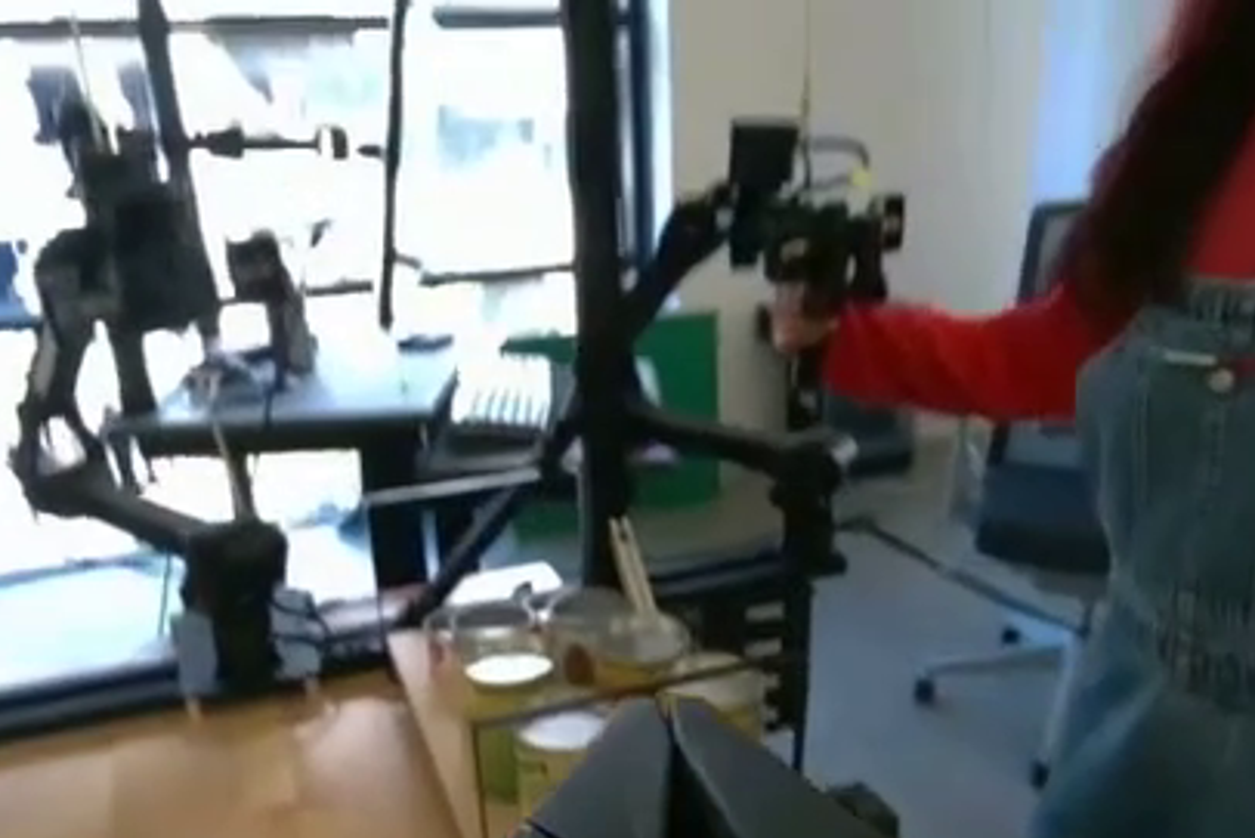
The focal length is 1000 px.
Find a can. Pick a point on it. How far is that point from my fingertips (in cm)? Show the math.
Where the fingertips would meet: pixel (658, 741), depth: about 11.0 cm
Can: pixel (505, 678), depth: about 65.2 cm
Ahead = object depth - fingertip depth = 65.2 - 11.0 = 54.2 cm
Right of the fingertips: about -4.9 cm
Down from the fingertips: about 5.4 cm
Distance = sqrt(ahead^2 + right^2 + down^2) = sqrt(54.2^2 + (-4.9)^2 + 5.4^2) = 54.7 cm
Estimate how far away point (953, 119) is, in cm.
335.7
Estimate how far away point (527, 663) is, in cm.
67.5
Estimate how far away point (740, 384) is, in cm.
356.0
